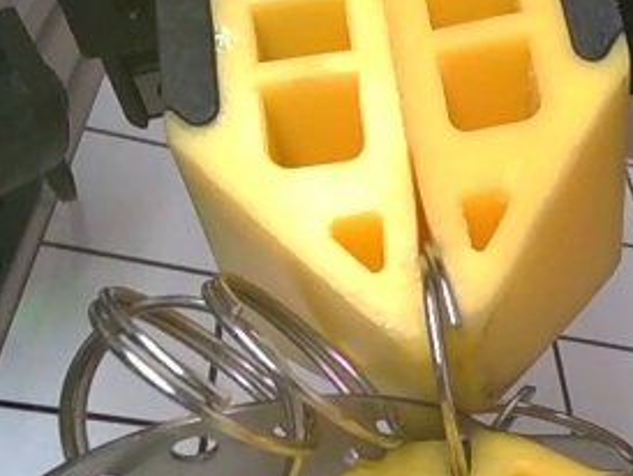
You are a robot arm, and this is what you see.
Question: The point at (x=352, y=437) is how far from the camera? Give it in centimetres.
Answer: about 10.3 centimetres

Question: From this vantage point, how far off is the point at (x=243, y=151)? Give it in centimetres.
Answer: about 9.5 centimetres

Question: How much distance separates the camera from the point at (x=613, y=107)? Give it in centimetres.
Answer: about 9.2 centimetres

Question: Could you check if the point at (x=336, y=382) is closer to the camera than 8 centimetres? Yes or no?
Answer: no

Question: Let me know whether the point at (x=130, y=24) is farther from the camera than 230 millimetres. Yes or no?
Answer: no

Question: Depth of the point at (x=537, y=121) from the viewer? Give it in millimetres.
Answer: about 91 millimetres

